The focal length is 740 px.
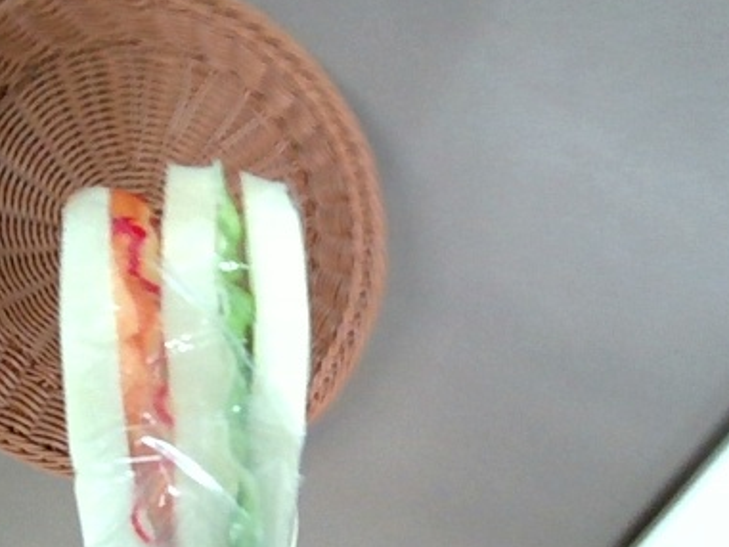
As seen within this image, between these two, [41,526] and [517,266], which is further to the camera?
[41,526]

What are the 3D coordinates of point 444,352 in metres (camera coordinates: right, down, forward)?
(0.050, 0.050, 0.474)

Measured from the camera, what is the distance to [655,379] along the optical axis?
1.590 feet

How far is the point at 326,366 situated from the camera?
1.359ft

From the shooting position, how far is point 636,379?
0.484 m

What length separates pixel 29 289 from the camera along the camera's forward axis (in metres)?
0.438

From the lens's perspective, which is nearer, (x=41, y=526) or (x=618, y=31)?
(x=618, y=31)

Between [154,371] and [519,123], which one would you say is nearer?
[154,371]

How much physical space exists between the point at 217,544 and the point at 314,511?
40.3 cm

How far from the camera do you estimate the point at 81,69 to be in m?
0.409

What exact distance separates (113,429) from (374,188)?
28.3 cm

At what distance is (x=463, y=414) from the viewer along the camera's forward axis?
1.595 ft

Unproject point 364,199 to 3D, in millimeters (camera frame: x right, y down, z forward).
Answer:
(-1, -39, 394)

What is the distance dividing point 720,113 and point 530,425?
21.8cm

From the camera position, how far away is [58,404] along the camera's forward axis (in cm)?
44.7

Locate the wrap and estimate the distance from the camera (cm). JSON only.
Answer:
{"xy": [188, 394], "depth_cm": 12.5}

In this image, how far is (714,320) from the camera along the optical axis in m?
0.475

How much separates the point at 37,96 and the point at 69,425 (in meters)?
0.345
